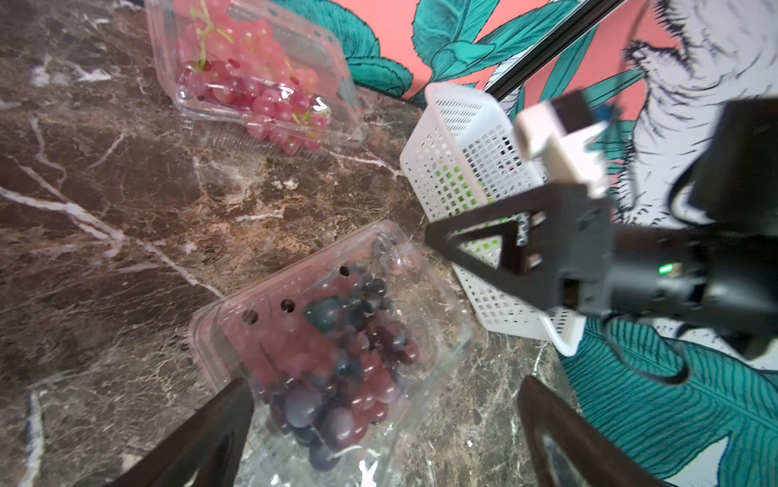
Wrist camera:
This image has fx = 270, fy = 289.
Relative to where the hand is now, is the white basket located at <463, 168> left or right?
Easy: right.

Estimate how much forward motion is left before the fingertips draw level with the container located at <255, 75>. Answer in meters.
About 0.192 meters along the axis.

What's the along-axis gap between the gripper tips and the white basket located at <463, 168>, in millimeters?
261 millimeters or so.

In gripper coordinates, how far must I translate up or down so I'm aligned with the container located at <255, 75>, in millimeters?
The gripper should go 97 millimeters up.

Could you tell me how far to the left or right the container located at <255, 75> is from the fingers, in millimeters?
Something like 103 millimeters to the left.

